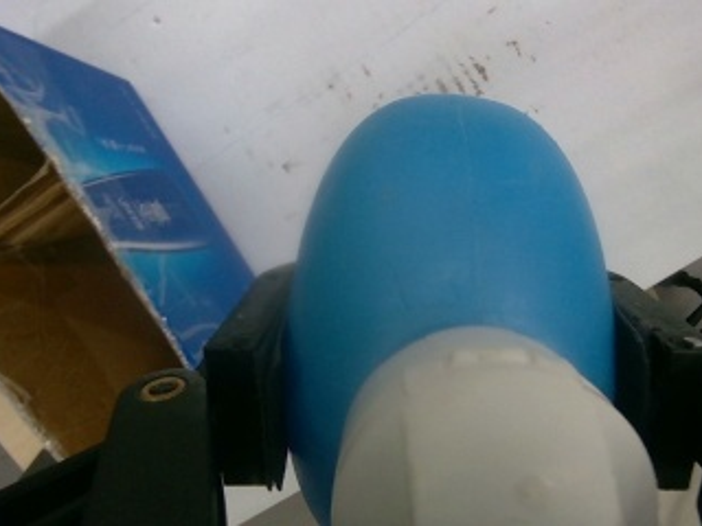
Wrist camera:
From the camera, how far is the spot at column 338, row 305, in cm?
~8.0 centimeters.
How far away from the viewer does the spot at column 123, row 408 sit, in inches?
~2.7 inches.
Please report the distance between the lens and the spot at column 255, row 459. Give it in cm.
~7.9 centimeters.
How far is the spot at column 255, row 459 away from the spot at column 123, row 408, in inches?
~0.9 inches.
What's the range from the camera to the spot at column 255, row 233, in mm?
~422 millimeters.
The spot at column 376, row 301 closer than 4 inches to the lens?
Yes.
